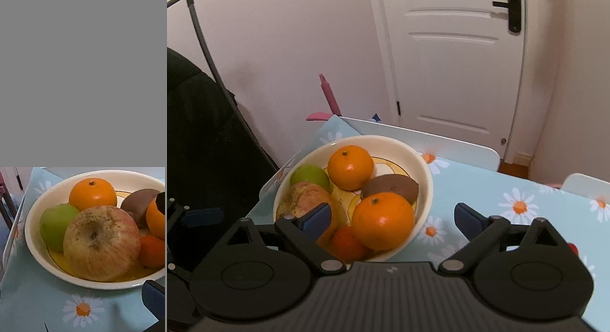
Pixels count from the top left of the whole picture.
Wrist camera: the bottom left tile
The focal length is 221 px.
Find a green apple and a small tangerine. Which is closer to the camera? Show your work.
Green apple: at (57, 226), depth ≈ 23.5 cm
Small tangerine: at (155, 251), depth ≈ 20.8 cm
Compare the depths: 20.8 < 23.5
Closer to the camera: small tangerine
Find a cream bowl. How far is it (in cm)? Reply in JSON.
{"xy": [133, 176], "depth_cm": 31.4}
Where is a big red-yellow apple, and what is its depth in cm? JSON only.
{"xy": [102, 244], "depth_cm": 18.2}
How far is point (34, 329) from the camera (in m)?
0.205
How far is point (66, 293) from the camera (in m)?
0.230
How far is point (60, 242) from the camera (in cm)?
23.9
